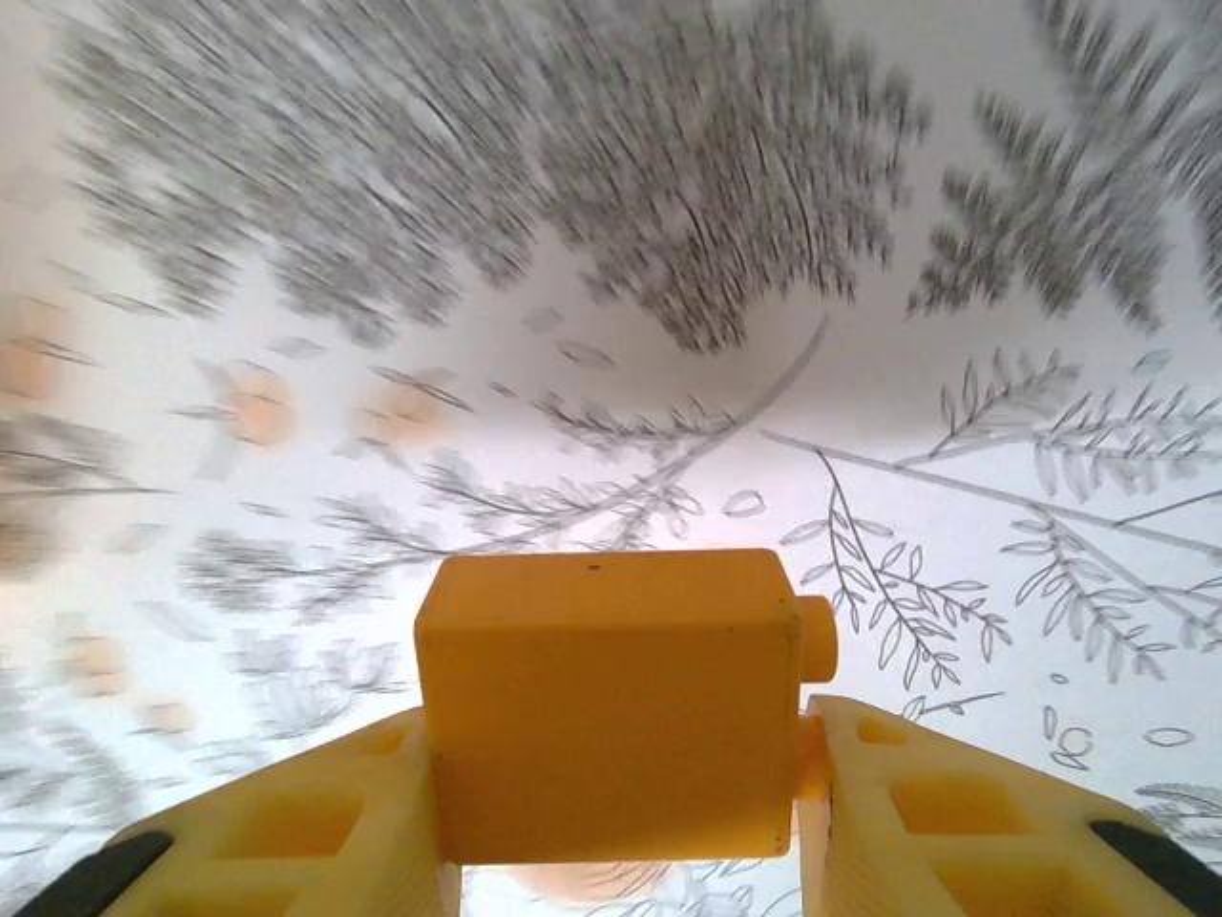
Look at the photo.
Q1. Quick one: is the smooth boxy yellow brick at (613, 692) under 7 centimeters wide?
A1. Yes

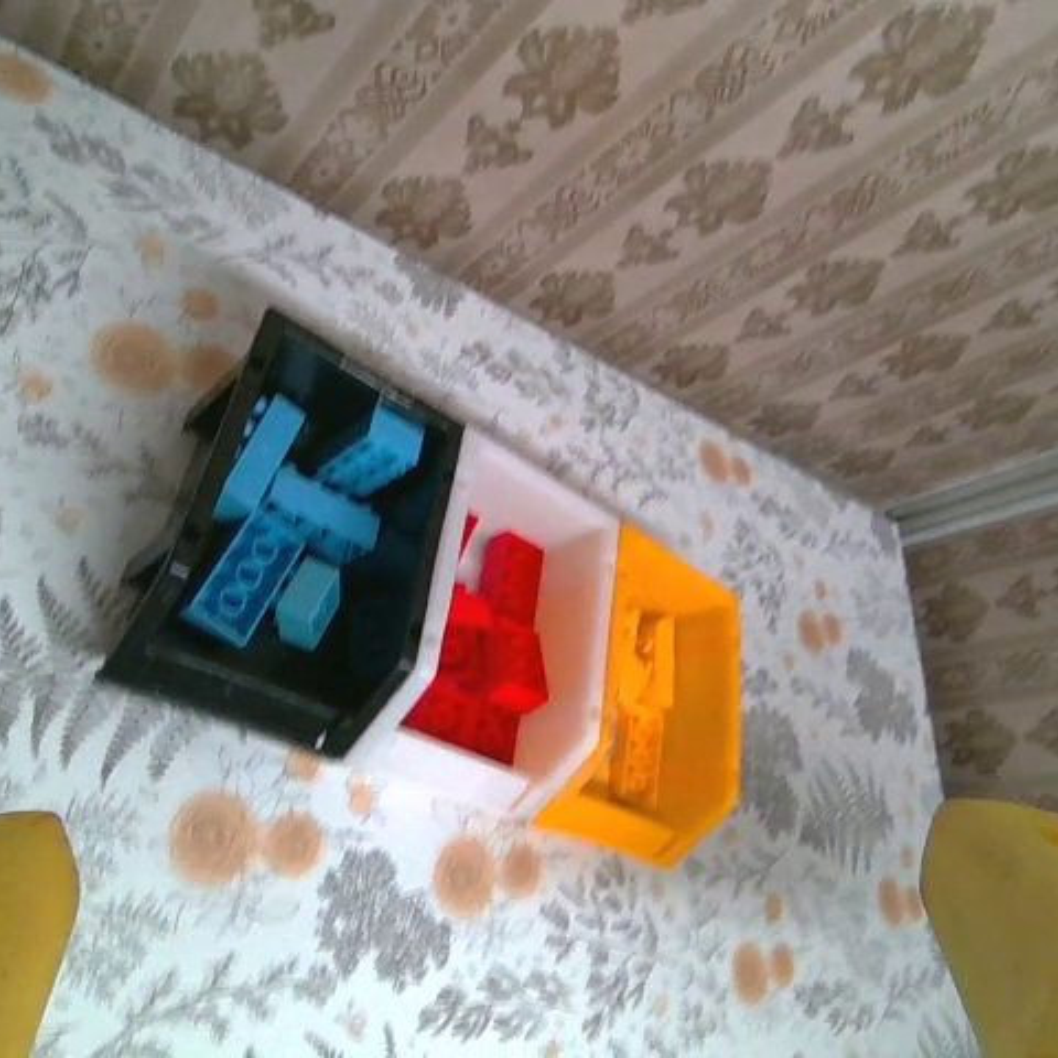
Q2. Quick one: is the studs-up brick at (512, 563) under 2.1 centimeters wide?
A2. No

